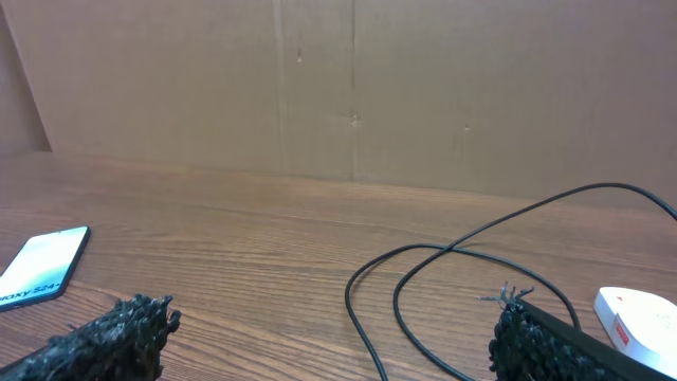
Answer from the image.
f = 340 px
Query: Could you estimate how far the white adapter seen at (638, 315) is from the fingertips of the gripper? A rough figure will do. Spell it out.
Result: thirty-five centimetres
